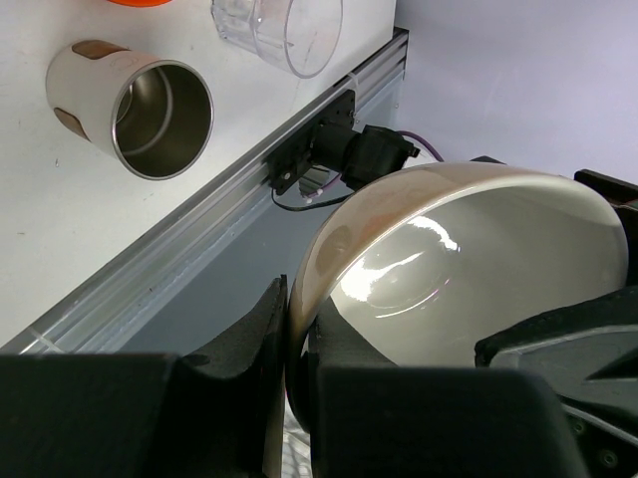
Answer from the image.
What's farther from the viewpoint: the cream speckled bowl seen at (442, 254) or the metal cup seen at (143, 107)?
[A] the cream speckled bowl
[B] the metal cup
B

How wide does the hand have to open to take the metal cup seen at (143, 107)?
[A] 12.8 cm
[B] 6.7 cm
B

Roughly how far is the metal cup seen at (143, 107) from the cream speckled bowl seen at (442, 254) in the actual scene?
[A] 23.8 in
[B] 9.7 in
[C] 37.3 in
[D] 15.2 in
B

